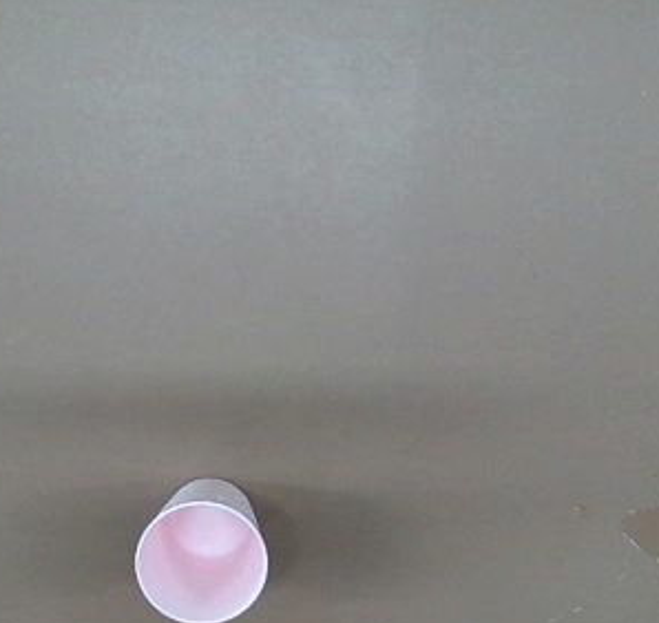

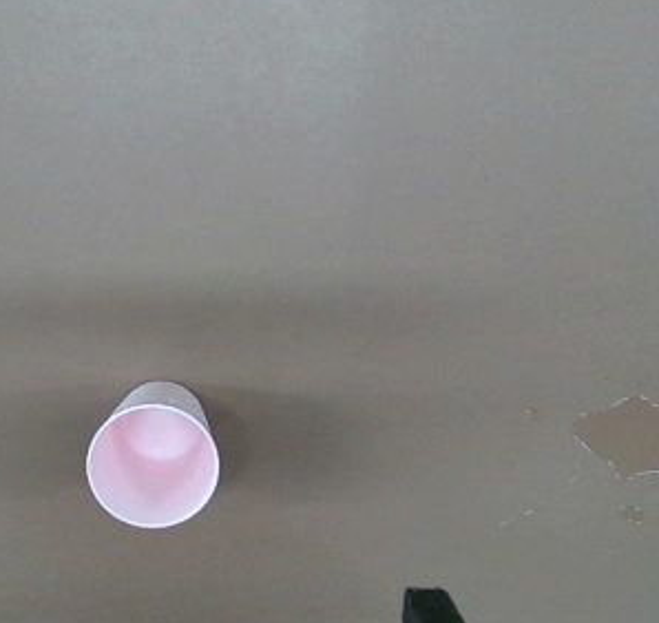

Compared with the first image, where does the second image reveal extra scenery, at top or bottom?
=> Bottom
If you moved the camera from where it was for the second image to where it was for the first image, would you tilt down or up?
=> Up
